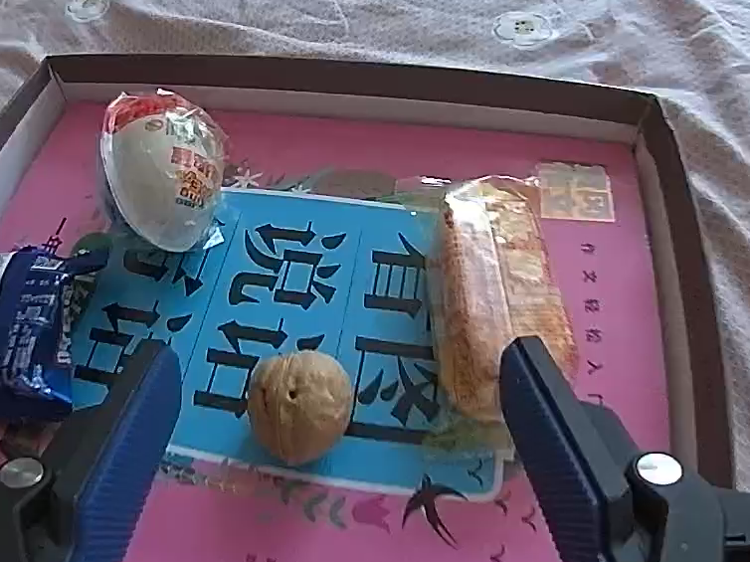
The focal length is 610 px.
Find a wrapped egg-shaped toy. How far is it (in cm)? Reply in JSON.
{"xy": [162, 172], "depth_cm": 21.4}
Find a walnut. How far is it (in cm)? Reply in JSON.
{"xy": [297, 406], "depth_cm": 16.9}
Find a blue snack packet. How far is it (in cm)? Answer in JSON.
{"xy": [13, 341], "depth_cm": 19.0}
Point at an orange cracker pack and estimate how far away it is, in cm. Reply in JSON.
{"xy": [494, 290], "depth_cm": 18.9}
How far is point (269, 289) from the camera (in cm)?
22.8
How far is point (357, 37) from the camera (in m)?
0.329
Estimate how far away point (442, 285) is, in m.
0.202
